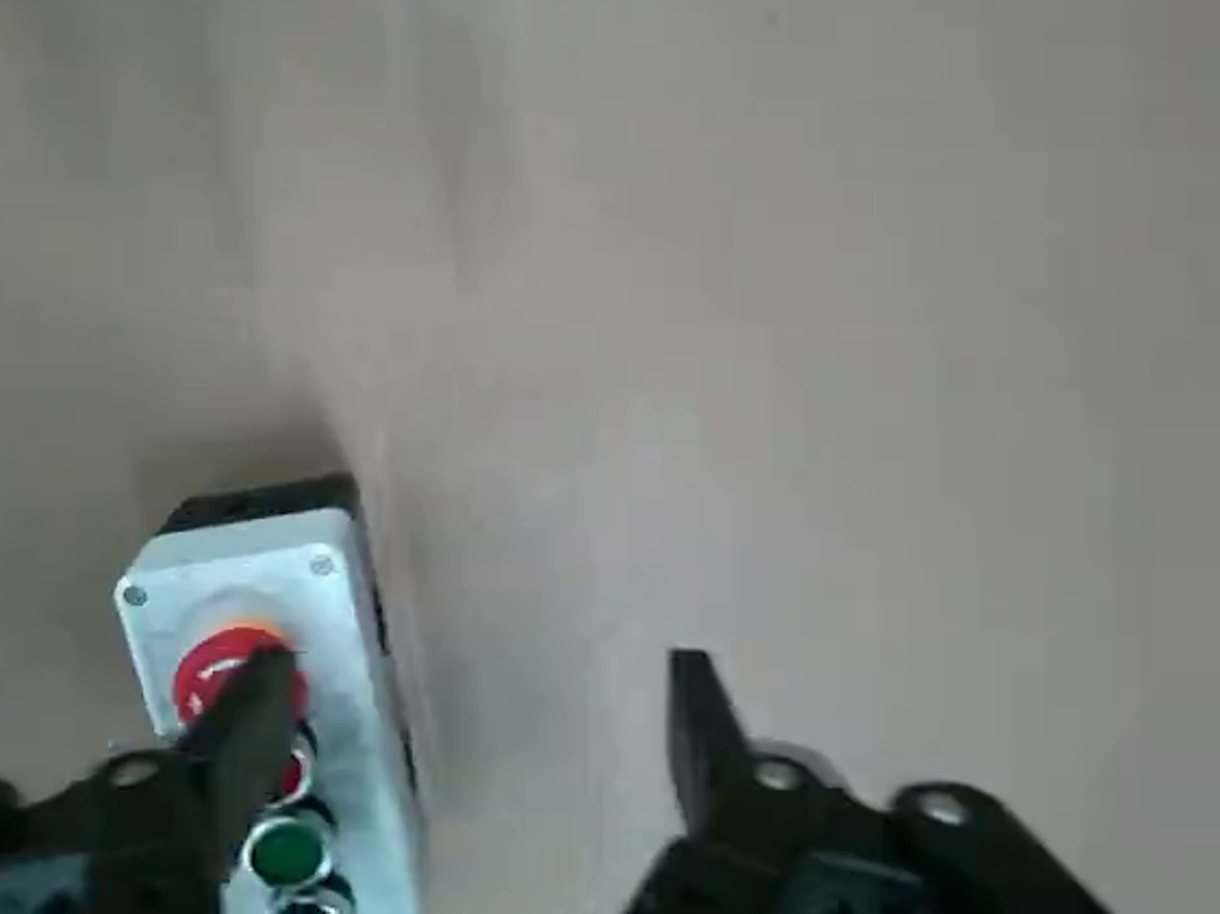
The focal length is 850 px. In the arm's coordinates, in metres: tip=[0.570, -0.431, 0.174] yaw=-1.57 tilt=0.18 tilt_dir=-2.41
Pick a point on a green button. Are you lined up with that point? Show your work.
Green button: pixel (287, 854)
Spot straight below the gripper: (460, 421)
Error right in the picture ≈ -0.062 m
Error up in the picture ≈ -0.124 m
Picture right, in the arm's axes = (cos(yaw), sin(yaw)) = (cos(-1.57), sin(-1.57)) = (0.001, -1.000)
Picture up, in the arm's axes = (-sin(yaw), cos(yaw)) = (1.000, 0.001)
Move = error right · picture right + error up · picture up = -0.062 · (0.001, -1.000) + (-0.124) · (1.000, 0.001) = (-0.124, 0.062) m
Target = tip + move = (0.570, -0.431) + (-0.124, 0.062) = (0.446, -0.369) m
Length of the move = √((-0.124)² + 0.062²) = 0.139 m
Lined up (within 0.02 m)? 0.139 ≥ 0.02, so no
